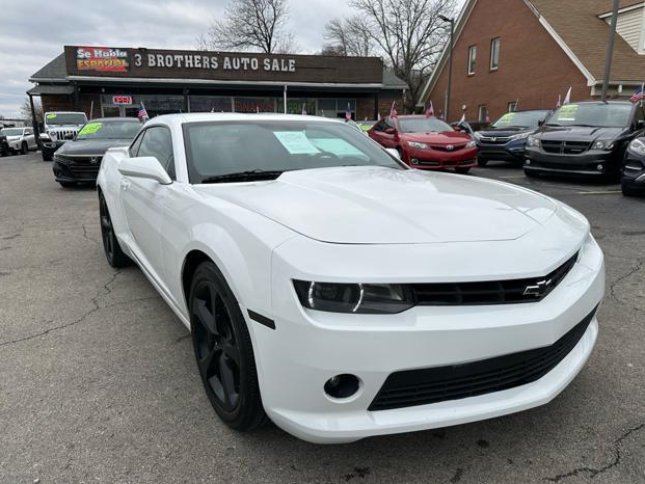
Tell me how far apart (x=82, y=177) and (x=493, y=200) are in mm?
9682

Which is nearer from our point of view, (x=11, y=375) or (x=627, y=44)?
(x=11, y=375)

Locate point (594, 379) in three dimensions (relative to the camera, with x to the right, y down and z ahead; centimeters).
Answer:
(146, 74, 258)

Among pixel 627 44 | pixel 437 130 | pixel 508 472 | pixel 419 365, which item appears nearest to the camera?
pixel 419 365

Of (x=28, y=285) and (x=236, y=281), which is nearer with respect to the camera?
(x=236, y=281)

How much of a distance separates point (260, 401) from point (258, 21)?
47.1m

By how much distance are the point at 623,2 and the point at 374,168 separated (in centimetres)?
2490

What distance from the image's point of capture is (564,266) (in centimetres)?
204

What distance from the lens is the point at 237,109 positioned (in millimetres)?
26536

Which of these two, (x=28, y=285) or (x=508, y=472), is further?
(x=28, y=285)

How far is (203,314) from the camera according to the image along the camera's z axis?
2288 mm

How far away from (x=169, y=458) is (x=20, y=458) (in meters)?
0.64

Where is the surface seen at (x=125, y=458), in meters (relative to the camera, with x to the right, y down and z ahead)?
(-0.84, 0.92, 2.05)

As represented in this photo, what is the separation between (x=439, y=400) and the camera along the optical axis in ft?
5.74

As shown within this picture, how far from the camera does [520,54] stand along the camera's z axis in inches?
904

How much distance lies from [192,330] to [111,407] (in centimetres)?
55

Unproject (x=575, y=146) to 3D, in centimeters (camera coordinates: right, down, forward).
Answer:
(489, -183, 929)

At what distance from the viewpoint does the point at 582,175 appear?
30.5 feet

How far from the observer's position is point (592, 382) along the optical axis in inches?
100

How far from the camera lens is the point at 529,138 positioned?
1017cm

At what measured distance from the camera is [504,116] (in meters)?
14.1

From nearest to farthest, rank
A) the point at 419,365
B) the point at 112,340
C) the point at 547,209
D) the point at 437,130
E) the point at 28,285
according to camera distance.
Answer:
the point at 419,365 < the point at 547,209 < the point at 112,340 < the point at 28,285 < the point at 437,130

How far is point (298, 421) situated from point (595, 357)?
2.01 m
